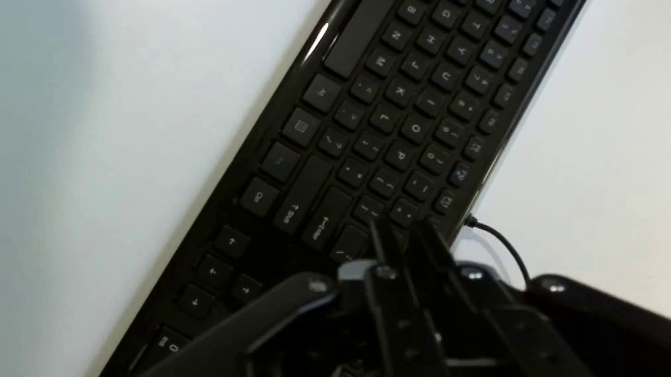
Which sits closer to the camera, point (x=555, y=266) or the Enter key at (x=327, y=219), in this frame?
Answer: The Enter key at (x=327, y=219)
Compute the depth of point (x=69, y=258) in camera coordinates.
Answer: Approximately 26.5 cm
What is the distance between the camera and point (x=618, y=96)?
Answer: Approximately 35.0 cm
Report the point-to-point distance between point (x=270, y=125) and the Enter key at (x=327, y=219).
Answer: Approximately 6.4 cm
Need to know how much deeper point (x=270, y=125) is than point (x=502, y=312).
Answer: Approximately 17.9 cm
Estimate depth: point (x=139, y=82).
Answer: Approximately 28.0 cm
